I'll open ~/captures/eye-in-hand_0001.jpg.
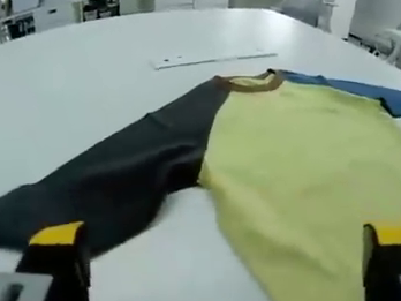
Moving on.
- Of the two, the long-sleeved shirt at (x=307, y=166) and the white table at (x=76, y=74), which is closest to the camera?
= long-sleeved shirt
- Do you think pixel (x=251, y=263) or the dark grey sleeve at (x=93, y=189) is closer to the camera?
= pixel (x=251, y=263)
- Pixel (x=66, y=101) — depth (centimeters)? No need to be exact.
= 35
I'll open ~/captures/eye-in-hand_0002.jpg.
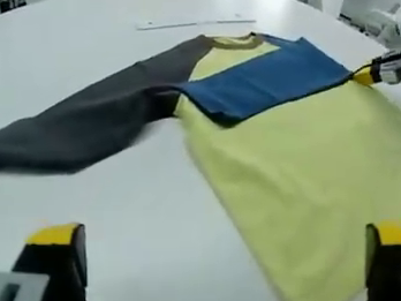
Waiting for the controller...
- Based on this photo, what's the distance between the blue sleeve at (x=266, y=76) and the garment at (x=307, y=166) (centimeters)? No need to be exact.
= 17
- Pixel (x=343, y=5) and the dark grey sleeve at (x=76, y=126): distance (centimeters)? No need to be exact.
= 587
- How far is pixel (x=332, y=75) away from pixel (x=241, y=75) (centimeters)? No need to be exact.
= 18
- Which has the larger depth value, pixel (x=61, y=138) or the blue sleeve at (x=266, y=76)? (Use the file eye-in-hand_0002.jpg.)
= blue sleeve at (x=266, y=76)
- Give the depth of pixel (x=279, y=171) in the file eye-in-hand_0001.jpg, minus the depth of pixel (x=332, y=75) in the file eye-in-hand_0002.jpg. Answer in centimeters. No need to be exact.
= -12
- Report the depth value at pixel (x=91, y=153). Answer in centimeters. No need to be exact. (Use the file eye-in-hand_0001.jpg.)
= 26
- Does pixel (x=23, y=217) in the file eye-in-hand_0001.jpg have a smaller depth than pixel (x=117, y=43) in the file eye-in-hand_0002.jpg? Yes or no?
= Yes.
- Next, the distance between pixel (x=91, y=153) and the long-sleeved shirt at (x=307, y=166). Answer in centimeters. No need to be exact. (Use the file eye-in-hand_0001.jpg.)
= 24
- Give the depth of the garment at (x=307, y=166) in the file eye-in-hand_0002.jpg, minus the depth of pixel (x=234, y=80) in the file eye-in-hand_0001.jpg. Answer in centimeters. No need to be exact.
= -16
